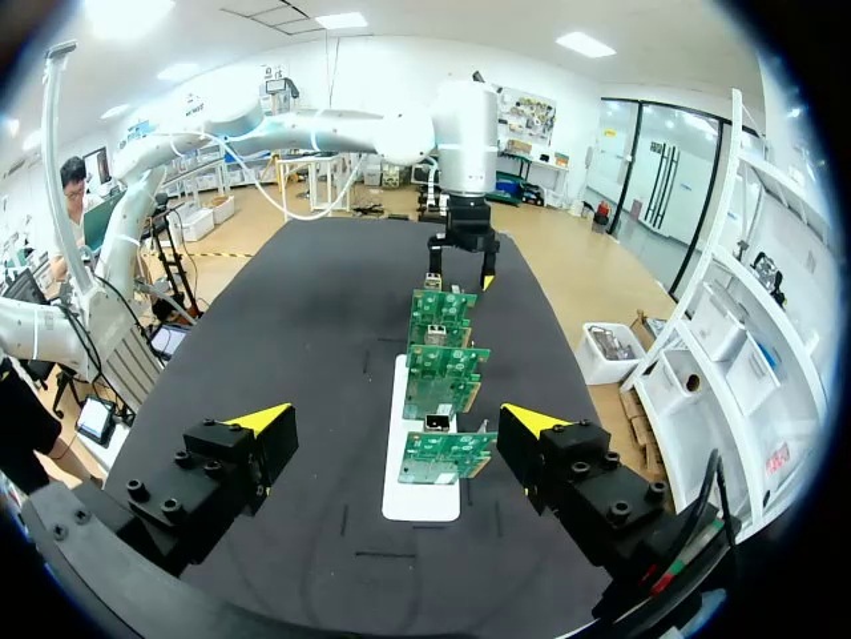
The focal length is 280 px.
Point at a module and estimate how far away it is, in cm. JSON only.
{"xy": [439, 313], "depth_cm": 29.5}
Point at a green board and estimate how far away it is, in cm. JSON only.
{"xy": [439, 458], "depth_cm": 19.1}
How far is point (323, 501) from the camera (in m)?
0.231
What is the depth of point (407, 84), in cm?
305.0
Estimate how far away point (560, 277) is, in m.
2.113
